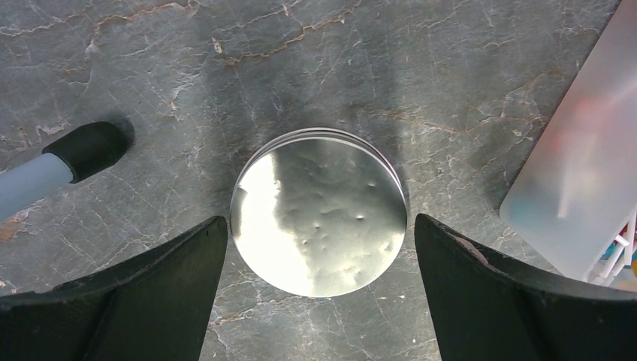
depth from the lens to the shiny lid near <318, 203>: 14.8 centimeters
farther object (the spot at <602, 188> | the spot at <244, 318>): the spot at <244, 318>
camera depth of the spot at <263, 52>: 13.7 centimeters
